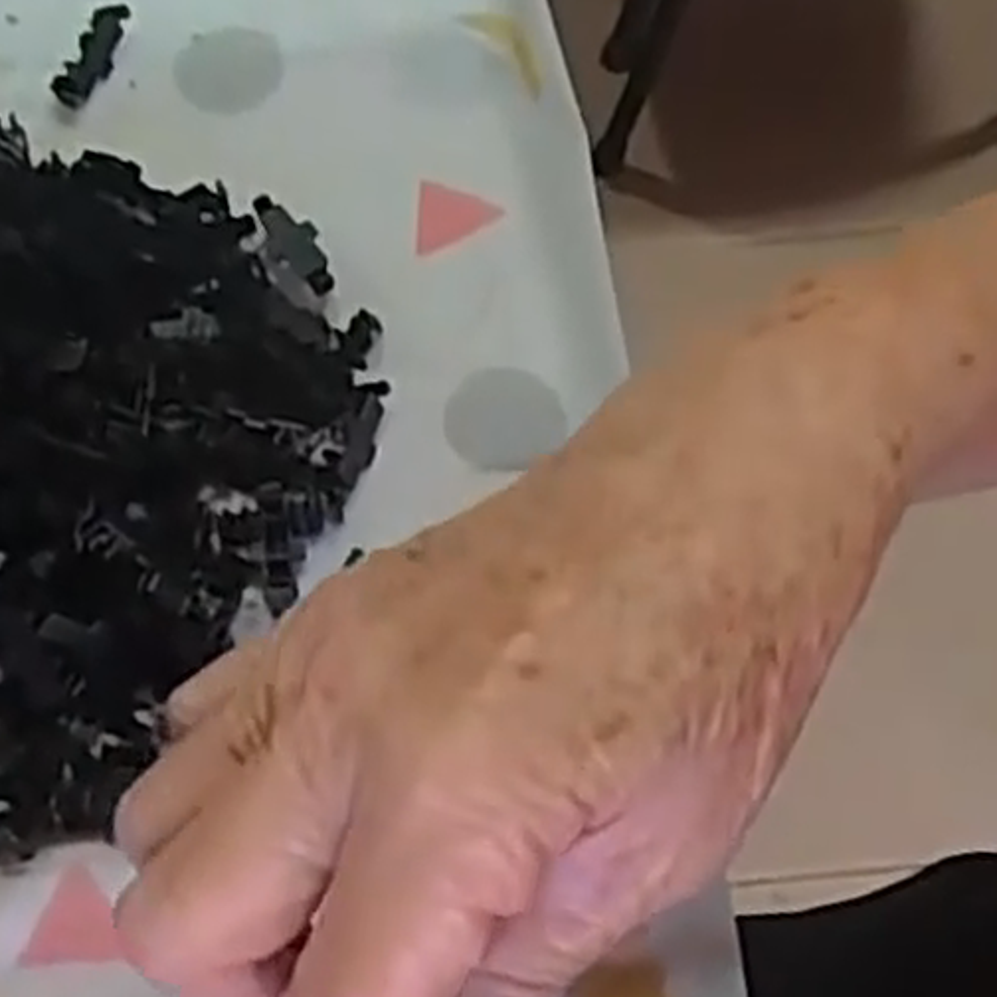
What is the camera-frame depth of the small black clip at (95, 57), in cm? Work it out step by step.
Opposite edges: (125, 5), (62, 107)
Real size across the line of sight ≈ 3.6 cm
Size in the image = √((125 − 62)² + (107 − 5)²) = 120 px
Focal length ≈ 1480 px
Depth = focal length × real size / size in the image = 1480 × 3.6 / 120 = 44.4 cm
